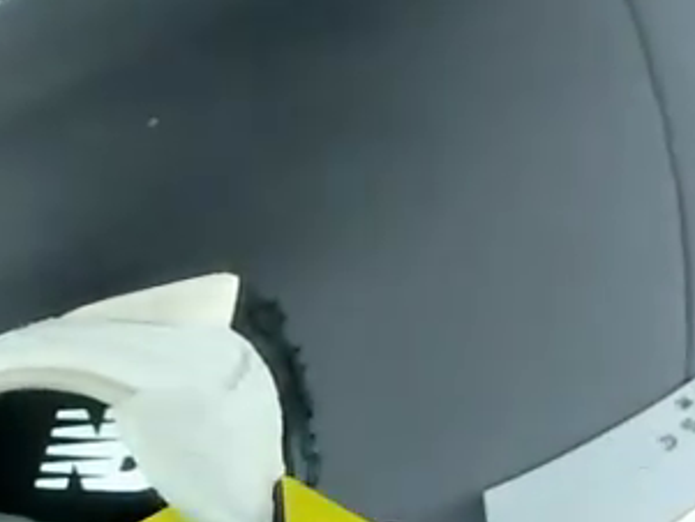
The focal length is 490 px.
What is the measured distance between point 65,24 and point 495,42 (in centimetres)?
24.1

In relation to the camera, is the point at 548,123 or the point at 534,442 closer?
the point at 548,123

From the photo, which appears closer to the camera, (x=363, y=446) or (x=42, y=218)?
(x=42, y=218)

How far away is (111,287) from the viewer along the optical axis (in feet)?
0.792

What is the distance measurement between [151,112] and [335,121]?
9.6 centimetres

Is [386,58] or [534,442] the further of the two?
[534,442]

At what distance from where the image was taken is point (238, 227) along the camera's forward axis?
24.8cm

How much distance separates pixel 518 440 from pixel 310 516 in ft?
0.817

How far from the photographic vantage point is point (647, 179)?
11.12 inches

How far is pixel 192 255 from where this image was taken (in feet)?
0.810

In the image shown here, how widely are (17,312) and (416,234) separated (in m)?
0.232

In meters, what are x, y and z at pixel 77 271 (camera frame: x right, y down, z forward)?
(-0.146, 0.004, 0.237)

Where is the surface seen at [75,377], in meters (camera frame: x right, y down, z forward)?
(-0.062, 0.027, 0.097)

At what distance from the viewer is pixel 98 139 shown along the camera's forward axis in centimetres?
22.8

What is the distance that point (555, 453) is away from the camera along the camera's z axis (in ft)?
1.000

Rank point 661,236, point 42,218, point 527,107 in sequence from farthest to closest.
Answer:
point 661,236 > point 527,107 > point 42,218

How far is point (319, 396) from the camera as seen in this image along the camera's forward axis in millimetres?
269

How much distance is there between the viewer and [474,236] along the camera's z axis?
268 mm

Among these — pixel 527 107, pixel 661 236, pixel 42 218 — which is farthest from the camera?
pixel 661 236

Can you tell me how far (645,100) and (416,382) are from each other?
24.4 centimetres

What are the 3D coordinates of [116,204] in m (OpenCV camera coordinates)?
(-0.120, -0.032, 0.235)

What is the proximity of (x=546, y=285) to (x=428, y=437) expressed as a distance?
11.7 centimetres

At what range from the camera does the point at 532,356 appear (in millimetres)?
287
